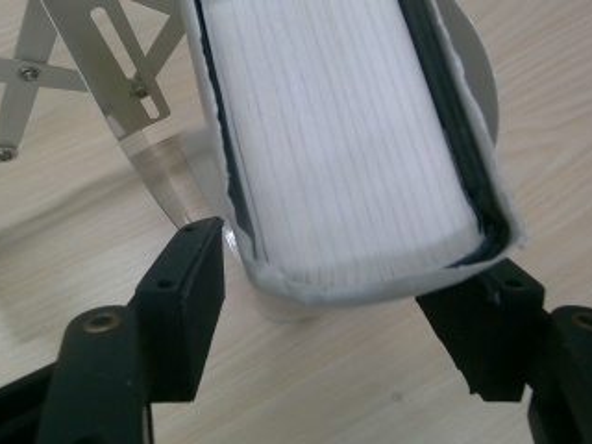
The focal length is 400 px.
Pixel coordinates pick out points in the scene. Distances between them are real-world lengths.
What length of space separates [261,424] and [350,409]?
0.055 metres

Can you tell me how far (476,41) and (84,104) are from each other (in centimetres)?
26.5

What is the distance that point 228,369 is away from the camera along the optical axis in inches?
9.72

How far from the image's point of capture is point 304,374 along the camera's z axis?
25.0 centimetres

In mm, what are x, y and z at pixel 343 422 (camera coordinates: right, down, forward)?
(29, 122, 245)

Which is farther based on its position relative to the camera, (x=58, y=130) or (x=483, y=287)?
(x=58, y=130)

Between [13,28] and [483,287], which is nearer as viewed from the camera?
[483,287]

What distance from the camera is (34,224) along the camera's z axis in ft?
0.848

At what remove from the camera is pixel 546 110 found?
0.316 metres

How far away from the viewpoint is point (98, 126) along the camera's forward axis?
280 mm

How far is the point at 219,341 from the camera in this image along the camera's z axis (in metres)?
0.251

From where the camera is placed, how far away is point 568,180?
30.2 cm

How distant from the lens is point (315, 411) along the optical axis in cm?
24.5

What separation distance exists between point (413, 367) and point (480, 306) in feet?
0.653

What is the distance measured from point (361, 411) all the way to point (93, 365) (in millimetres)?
225

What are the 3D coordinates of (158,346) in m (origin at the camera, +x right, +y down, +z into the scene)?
(-0.025, 0.023, 0.072)

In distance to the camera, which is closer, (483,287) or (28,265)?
(483,287)
